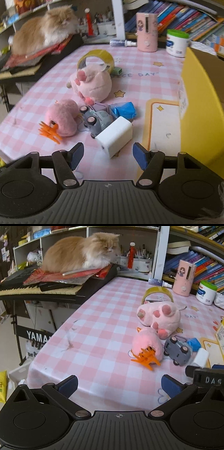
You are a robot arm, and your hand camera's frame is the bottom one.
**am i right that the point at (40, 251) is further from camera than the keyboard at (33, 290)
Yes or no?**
Yes.

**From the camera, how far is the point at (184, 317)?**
36.6cm.

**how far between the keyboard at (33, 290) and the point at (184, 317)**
63.9cm.

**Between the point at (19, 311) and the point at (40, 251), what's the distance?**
131.5cm.

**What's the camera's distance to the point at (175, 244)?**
46.1cm.

